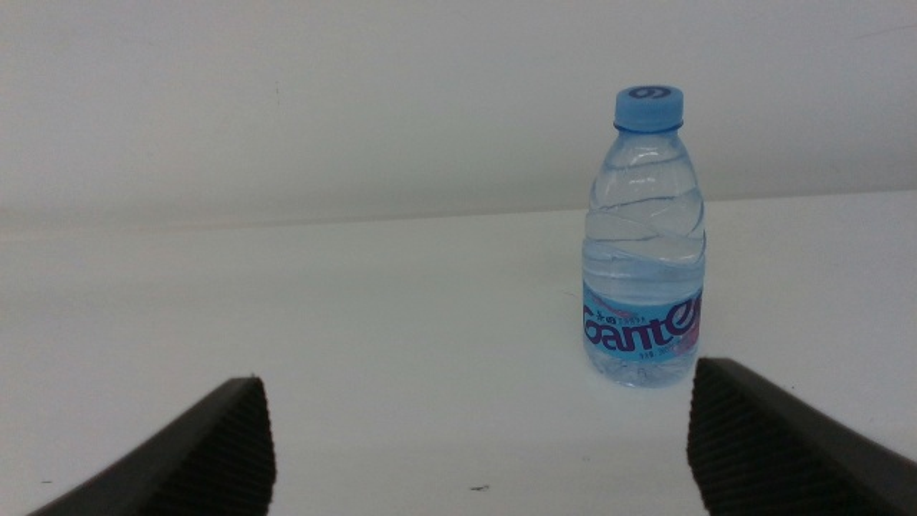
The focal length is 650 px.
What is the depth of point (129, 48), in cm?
59.7
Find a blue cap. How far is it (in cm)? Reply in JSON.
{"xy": [651, 105], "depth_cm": 30.3}
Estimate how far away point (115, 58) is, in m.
0.602
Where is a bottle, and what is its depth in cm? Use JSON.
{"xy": [645, 242], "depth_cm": 32.7}
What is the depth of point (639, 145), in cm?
31.3
